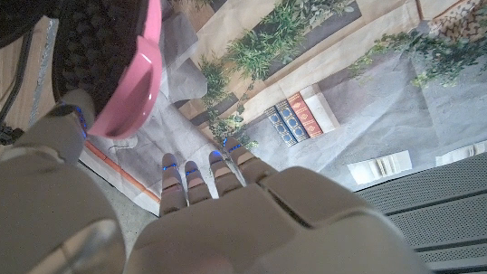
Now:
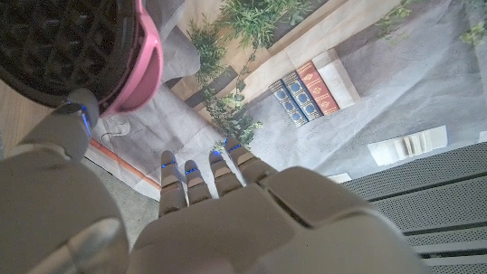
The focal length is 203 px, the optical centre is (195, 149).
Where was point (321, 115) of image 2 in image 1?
[308, 137]
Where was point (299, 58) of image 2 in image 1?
[289, 89]
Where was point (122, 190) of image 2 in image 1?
[121, 202]
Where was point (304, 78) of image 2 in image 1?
[293, 106]
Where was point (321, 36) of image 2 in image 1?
[307, 74]
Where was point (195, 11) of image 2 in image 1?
[206, 48]
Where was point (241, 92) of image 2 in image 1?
[240, 115]
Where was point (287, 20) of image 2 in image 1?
[279, 60]
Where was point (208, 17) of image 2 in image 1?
[216, 53]
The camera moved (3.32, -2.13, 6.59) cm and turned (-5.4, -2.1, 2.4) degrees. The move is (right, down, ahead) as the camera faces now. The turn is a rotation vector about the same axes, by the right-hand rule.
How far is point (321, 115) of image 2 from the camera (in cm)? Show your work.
Same point in image 1: (308, 137)
Lens distortion: small
Corrected for the turn = (308, 137) rotated by (5.4, 2.1, -2.4) degrees = (318, 112)
Parallax in x = 318 - 321 = -3 px, too small to triangulate
Depth: about 49.5 cm
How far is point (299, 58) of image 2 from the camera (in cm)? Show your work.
Same point in image 1: (289, 89)
Lens distortion: small, but non-square pixels can throw off triangulation
Depth: about 41.4 cm
